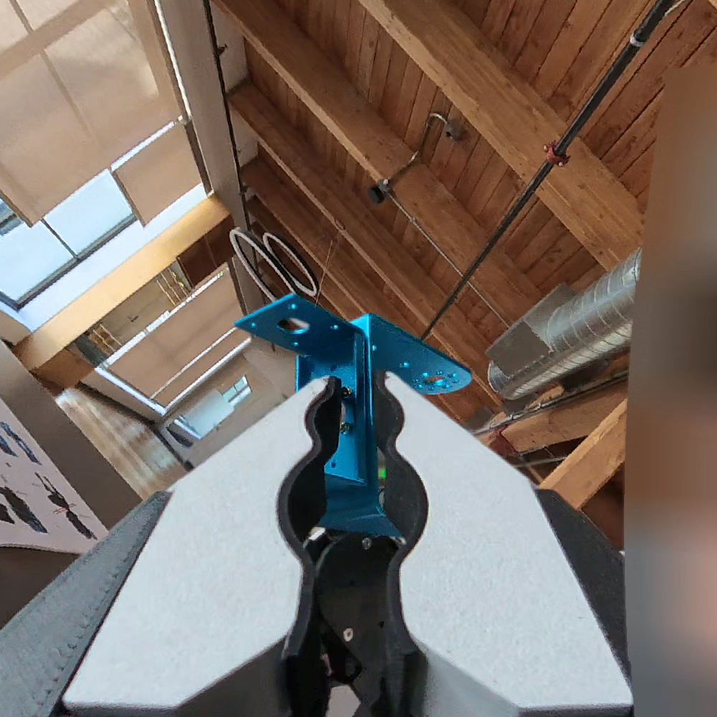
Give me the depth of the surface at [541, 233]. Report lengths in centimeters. ~380.2 cm.
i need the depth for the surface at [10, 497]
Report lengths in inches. ~16.2 in.
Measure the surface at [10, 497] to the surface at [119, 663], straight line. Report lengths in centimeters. ~41.8 cm.
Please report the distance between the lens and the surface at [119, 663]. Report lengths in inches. ~2.6 in.
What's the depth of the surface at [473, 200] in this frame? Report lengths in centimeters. ~415.1 cm.
